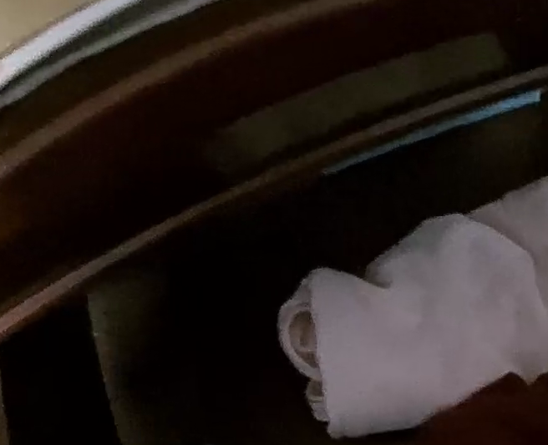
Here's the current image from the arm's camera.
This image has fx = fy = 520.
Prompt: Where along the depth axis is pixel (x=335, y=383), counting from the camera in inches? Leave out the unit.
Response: 6.0

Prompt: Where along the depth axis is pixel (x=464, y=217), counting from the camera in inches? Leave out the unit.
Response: 7.7

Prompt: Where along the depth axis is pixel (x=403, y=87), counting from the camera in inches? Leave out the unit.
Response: 4.4

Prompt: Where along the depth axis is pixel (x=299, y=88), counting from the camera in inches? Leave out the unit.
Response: 3.9

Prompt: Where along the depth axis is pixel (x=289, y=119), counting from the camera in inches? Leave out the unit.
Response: 4.2

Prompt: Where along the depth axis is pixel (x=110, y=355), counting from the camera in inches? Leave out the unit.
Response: 8.7

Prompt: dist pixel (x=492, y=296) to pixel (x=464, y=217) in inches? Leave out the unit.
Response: 1.6

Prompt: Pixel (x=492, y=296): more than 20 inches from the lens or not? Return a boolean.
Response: false

